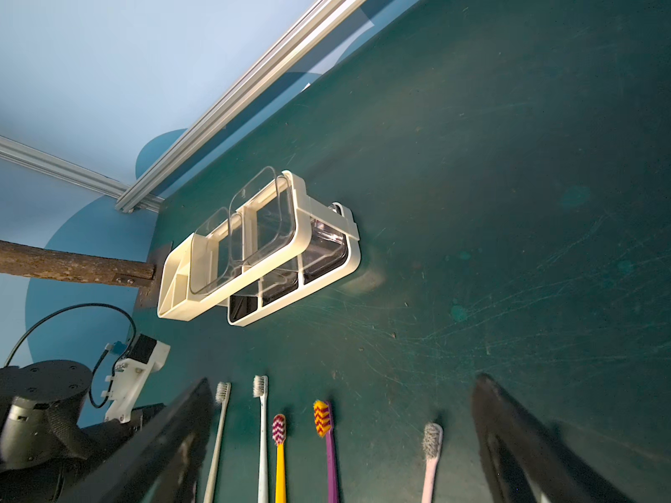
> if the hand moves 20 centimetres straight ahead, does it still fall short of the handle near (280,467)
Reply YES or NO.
NO
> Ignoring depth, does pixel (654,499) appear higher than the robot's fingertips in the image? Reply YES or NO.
NO
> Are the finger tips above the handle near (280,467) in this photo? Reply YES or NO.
YES
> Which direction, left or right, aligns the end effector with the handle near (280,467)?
Left
